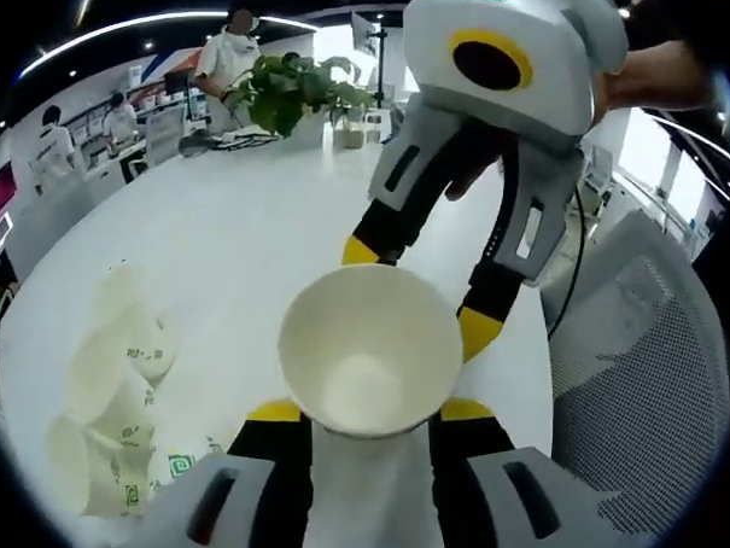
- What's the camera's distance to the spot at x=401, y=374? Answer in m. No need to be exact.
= 0.10
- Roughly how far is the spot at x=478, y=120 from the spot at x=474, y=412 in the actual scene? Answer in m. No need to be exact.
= 0.13
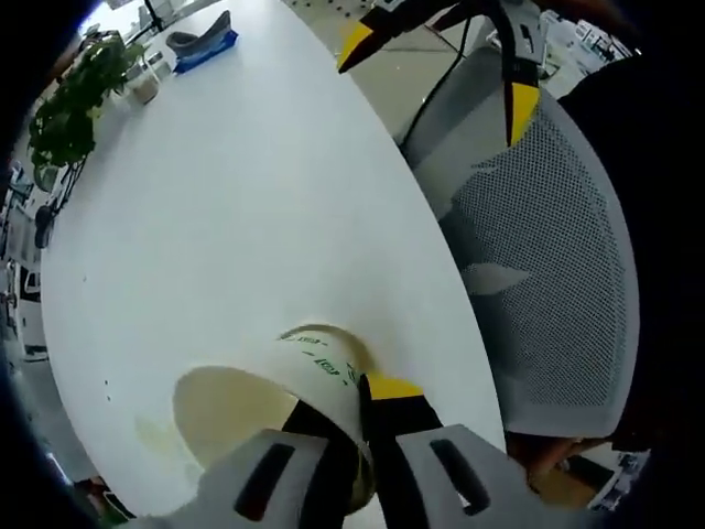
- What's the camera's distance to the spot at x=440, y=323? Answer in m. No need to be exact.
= 0.23
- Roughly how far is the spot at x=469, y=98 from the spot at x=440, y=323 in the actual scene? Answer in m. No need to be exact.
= 0.24
